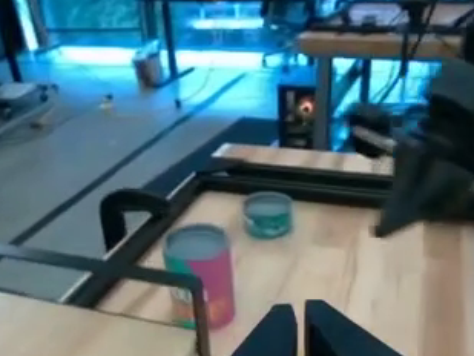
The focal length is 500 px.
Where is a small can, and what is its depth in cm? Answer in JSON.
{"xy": [195, 244], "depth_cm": 45.6}
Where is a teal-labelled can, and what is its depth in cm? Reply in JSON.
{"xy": [267, 210], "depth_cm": 61.5}
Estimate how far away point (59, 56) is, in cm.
507.9
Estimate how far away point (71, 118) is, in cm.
375.9
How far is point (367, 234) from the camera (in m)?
0.616
